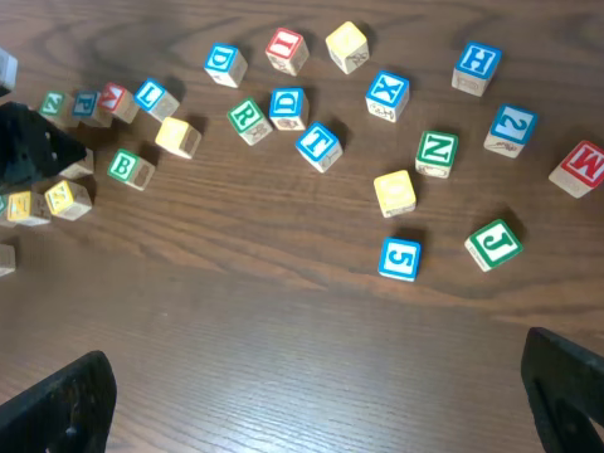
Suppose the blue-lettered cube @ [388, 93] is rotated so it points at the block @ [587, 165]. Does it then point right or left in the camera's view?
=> right
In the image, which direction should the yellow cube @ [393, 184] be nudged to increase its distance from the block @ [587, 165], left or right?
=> left
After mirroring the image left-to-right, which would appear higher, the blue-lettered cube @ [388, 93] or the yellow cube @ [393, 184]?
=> the blue-lettered cube
